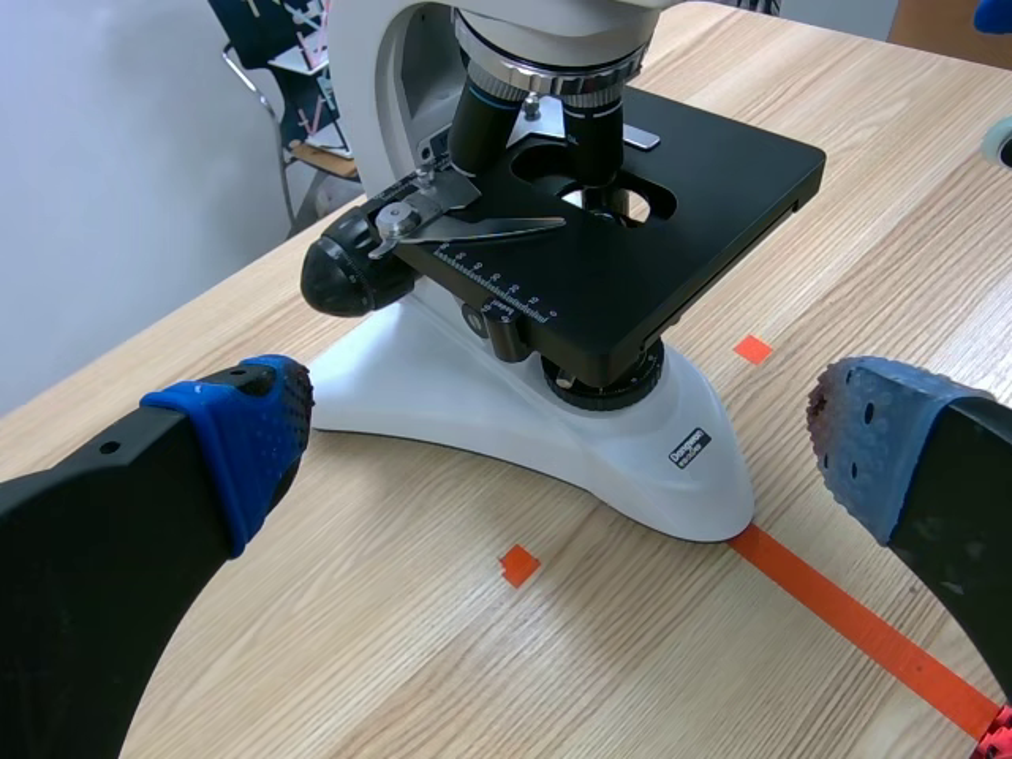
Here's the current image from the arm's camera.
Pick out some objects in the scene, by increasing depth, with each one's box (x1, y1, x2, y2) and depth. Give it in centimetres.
1. white microscope: [302, 0, 825, 541]; 24.0 cm
2. orange tape strip: [729, 525, 999, 740]; 28.0 cm
3. orange tape square: [500, 544, 541, 588]; 35.5 cm
4. orange tape square: [734, 335, 773, 365]; 42.0 cm
5. chair: [209, 0, 357, 226]; 118.9 cm

